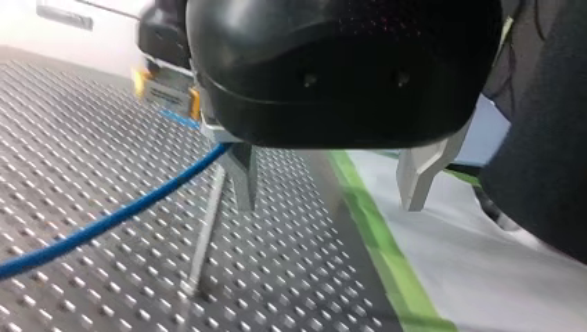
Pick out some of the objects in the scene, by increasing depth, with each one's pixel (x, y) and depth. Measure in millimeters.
- metal rod: [190, 285]; 275 mm
- green tape: [404, 291]; 357 mm
- white sheet: [479, 275]; 439 mm
- green tape: [465, 177]; 803 mm
- white sheet: [111, 47]; 1010 mm

